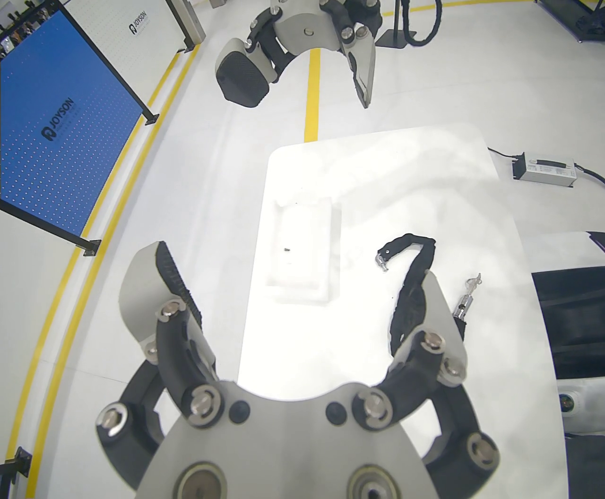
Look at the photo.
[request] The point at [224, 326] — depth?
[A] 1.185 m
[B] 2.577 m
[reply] A
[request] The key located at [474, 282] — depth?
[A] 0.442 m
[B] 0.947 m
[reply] A
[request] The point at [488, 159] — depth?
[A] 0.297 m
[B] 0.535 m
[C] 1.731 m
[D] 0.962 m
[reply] B
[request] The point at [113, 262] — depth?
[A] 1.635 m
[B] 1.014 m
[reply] A
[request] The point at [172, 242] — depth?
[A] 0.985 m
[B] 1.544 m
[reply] B
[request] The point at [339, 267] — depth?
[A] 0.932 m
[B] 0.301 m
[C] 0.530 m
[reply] C
